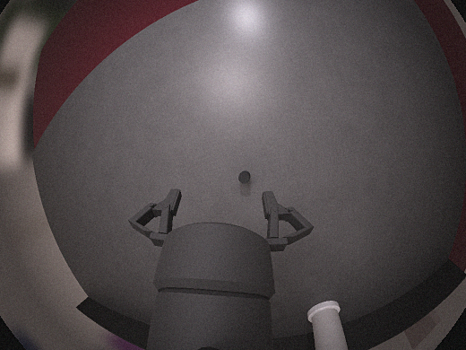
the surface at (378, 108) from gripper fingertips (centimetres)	32.1
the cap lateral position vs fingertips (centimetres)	3.0 right
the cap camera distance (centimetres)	27.3
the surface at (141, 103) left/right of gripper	left
